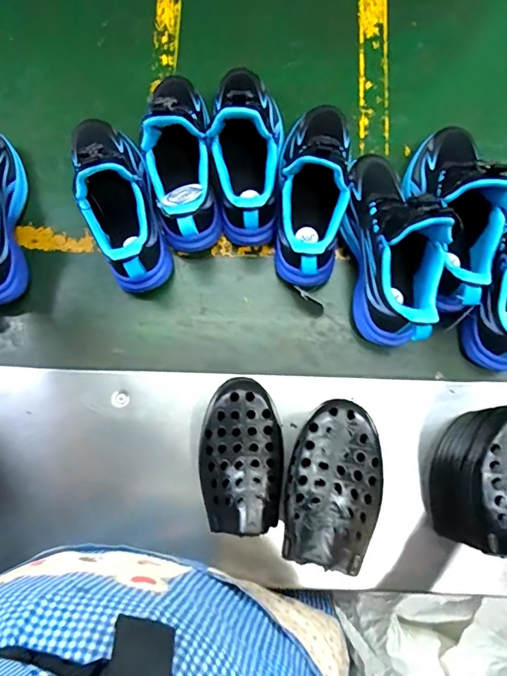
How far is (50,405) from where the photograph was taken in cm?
56.5

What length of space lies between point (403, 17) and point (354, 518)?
2.286 ft

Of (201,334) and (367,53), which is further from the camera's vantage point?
(367,53)

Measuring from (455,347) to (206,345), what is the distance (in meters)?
0.318

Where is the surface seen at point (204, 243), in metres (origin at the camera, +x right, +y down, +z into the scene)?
(-0.063, -0.122, 0.606)

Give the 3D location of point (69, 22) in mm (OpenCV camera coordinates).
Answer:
(-269, -460, 683)

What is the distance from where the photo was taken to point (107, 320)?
61.4 cm

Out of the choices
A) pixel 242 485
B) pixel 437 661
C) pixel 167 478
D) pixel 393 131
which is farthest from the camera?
pixel 437 661

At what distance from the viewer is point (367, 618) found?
2.467ft

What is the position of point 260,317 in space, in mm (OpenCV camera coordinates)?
(9, -26, 608)

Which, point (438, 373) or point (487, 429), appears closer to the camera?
point (487, 429)

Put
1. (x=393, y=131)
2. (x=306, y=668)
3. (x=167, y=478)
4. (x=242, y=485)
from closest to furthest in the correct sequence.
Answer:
1. (x=306, y=668)
2. (x=242, y=485)
3. (x=167, y=478)
4. (x=393, y=131)

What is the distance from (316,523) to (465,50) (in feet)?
2.235

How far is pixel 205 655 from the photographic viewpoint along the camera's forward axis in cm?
27.5

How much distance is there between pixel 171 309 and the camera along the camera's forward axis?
0.612m

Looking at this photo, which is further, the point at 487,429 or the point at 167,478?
the point at 167,478

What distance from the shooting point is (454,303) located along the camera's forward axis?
564 millimetres

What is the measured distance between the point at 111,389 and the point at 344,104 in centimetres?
50.0

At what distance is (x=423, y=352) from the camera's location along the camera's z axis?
0.594m

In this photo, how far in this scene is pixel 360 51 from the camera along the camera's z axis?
0.677 metres

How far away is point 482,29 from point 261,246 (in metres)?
0.466

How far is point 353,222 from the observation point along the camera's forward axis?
0.564 m

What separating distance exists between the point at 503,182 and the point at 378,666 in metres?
0.851
